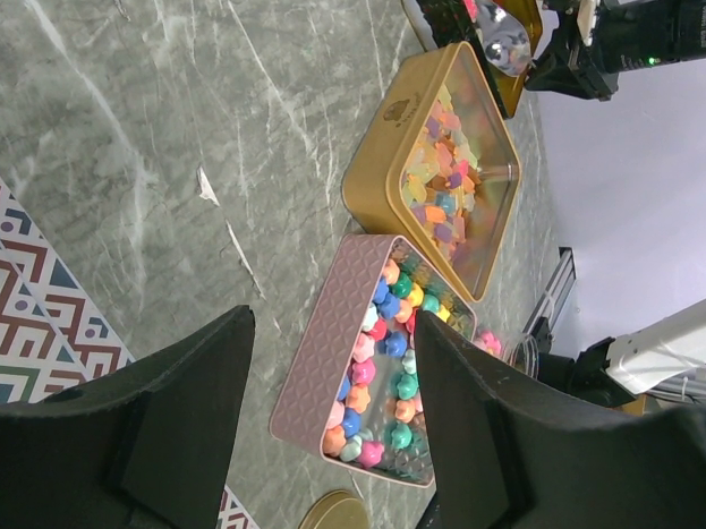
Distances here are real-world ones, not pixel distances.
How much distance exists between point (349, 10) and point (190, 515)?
1.224 ft

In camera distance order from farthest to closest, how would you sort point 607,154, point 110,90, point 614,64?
1. point 607,154
2. point 614,64
3. point 110,90

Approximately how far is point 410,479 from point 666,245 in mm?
651

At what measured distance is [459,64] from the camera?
0.414m

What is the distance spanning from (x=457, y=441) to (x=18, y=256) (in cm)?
20.8

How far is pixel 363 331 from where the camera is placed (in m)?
0.374

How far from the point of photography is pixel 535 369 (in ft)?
2.192

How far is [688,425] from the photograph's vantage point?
0.035 m

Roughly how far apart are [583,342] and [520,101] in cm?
58.6

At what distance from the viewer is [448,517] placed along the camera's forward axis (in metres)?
0.100

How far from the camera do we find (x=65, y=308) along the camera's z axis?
21.4cm

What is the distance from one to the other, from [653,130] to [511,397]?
77.2 centimetres

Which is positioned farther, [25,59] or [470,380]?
[25,59]

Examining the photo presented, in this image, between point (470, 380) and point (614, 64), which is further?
point (614, 64)

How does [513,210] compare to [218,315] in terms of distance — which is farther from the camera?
[513,210]

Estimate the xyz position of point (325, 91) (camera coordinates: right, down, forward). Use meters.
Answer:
(-0.021, -0.134, 0.342)

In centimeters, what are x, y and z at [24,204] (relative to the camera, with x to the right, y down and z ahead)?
(-15.0, -2.7, 20.0)

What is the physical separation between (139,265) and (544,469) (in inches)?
9.28

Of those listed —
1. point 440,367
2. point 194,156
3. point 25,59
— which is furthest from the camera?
point 194,156

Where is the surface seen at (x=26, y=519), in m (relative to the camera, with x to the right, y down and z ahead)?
(-0.038, 0.030, 0.051)

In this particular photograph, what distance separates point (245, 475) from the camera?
0.989 ft

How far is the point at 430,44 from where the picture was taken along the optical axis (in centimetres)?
43.0

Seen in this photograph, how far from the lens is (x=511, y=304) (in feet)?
2.133
